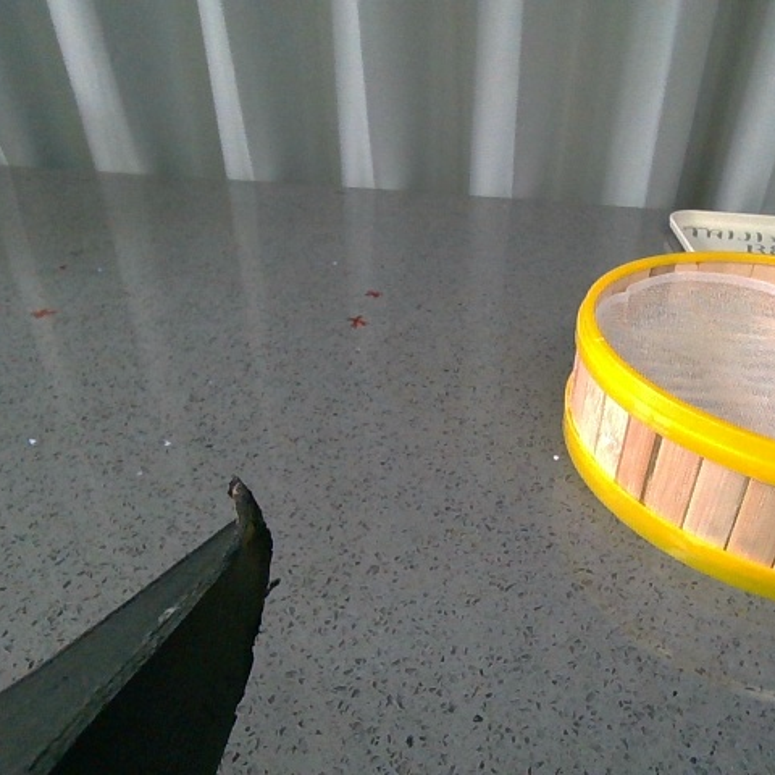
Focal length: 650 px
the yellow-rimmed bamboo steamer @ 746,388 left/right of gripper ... right
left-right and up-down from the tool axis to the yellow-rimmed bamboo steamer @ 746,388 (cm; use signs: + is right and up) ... (13.1, -9.1)
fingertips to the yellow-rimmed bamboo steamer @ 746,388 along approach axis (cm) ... 21.0
